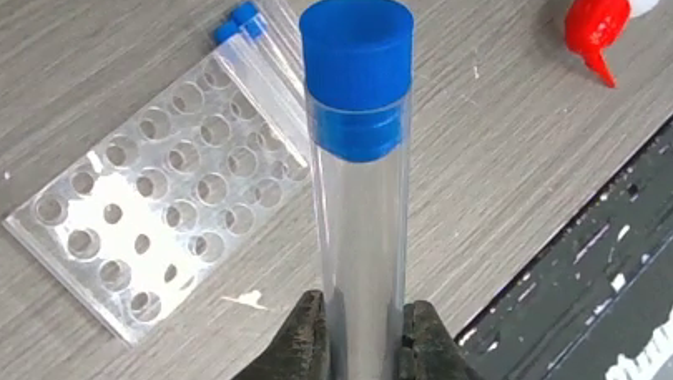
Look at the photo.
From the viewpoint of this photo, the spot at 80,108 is 34.2cm away.
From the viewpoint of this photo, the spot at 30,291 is 32.9cm away.
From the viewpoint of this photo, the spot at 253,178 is 36.9cm away.
